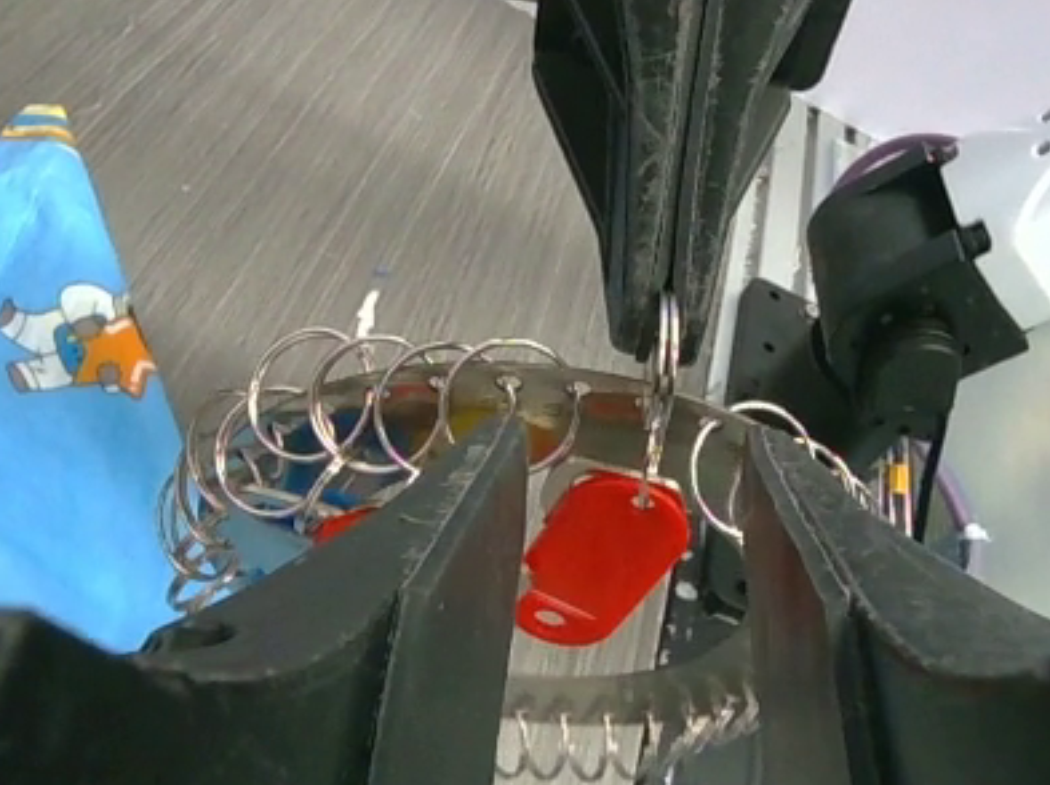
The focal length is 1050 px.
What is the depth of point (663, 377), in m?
0.165
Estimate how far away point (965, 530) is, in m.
0.508
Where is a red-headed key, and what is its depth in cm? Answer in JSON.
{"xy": [605, 546], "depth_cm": 17.3}
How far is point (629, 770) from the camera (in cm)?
35.1
